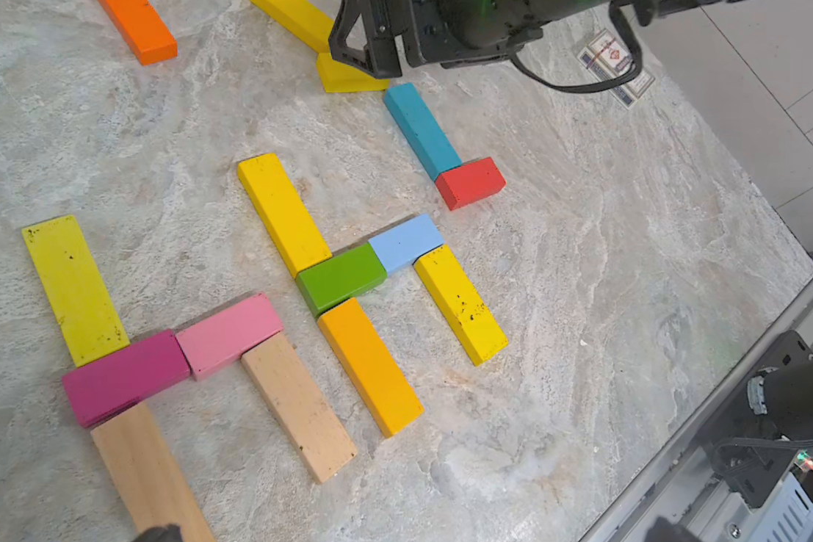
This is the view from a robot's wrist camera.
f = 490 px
From end to end, how long is the yellow bar at pixel x=63, y=261 in inches?
3.4
